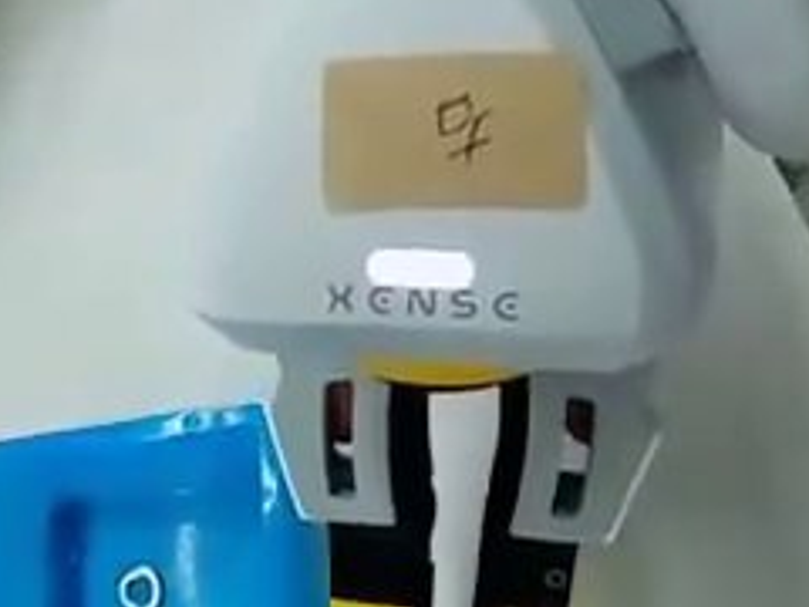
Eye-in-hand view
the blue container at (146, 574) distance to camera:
0.242 m
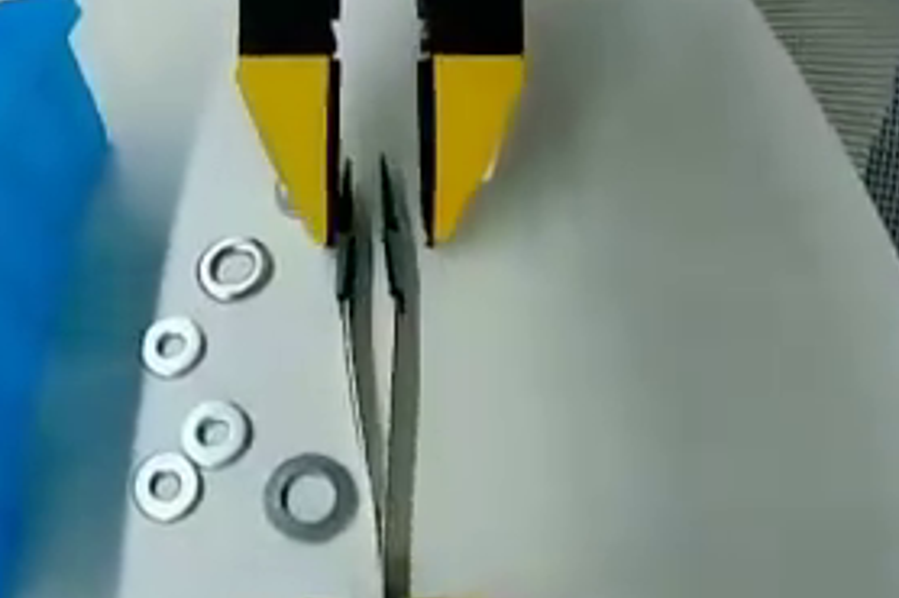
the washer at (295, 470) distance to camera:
0.139 m
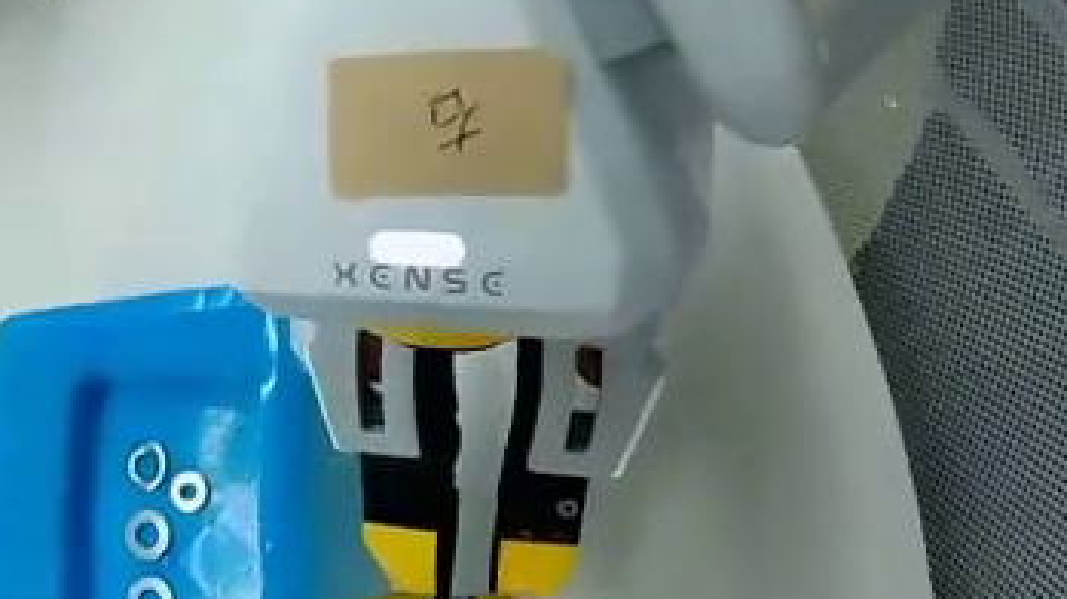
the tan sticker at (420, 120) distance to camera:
0.065 m
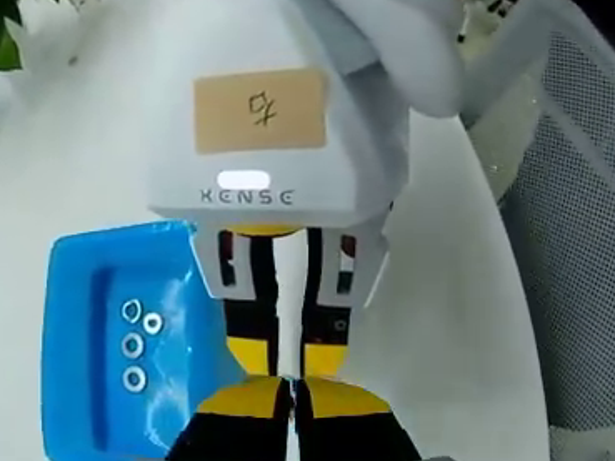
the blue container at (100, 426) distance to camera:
0.204 m
